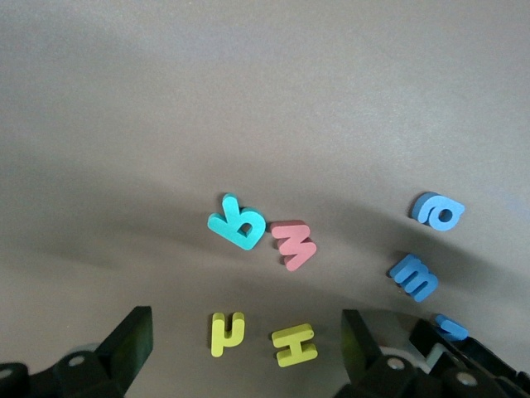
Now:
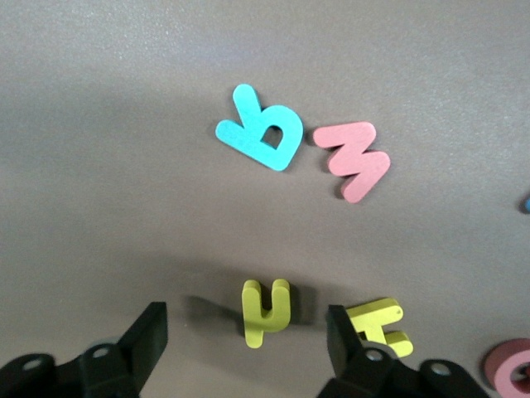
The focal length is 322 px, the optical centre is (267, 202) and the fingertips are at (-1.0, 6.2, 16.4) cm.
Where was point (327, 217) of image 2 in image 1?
[274, 278]
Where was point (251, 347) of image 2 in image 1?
[214, 356]
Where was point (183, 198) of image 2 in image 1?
[178, 262]
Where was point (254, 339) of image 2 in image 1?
[217, 351]
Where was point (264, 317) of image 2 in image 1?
[225, 336]
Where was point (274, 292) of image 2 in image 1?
[234, 320]
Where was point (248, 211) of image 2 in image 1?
[222, 272]
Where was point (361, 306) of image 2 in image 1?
[288, 329]
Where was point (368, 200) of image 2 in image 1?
[301, 269]
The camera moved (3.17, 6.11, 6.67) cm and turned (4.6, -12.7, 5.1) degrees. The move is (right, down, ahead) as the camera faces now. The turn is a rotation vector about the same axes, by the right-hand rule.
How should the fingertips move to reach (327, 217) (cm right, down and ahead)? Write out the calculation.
In image 1: (274, 278)
Lens distortion: small
With the camera's turn undone = (274, 278) rotated by (-4.6, 12.7, -5.1) degrees = (356, 305)
Shift in y = 305 - 217 = 88 px
Pixels from centre = 305 - 202 = 103 px
Depth = (focal length * move down - pixels from centre * move ahead) / shift = (322 * 6.11 - 103 * 6.67) / 88 = (1967.42 - 687.01) / 88 = 1280.41 / 88 = 14.6 cm
Right of the camera = (x - centre x) * depth / focal length = (327 - 267) * 14.6 / 322 = 2.7 cm
Down from the camera = (y - centre y) * depth / focal length = (217 - 202) * 14.6 / 322 = 0.7 cm
From the fingertips = (right, down, depth) - fingertips = (2.7, 0.7, 14.6) - (-1.0, 6.2, 16.4) = (3.7, -5.5, -1.8) cm
Would closing now pinch that exact spot? no
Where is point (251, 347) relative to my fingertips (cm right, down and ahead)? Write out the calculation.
In image 1: (214, 356)
Lens distortion: small
With the camera's turn undone = (214, 356) rotated by (-4.6, 12.7, -5.1) degrees = (301, 389)
Shift in x = 301 - 251 = 50 px
Pixels from centre = 301 - 267 = 34 px
Depth = (focal length * move right - pixels from centre * move ahead) / shift = (322 * 3.17 - 34 * 6.67) / 50 = (1020.74 - 226.78) / 50 = 793.96 / 50 = 15.9 cm
Right of the camera = (x - centre x) * depth / focal length = (251 - 267) * 15.9 / 322 = -0.8 cm
Down from the camera = (y - centre y) * depth / focal length = (347 - 202) * 15.9 / 322 = 7.2 cm
From the fingertips = (right, down, depth) - fingertips = (-0.8, 7.2, 15.9) - (-1.0, 6.2, 16.4) = (0.2, 1.0, -0.5) cm
Would closing now pinch that exact spot? yes
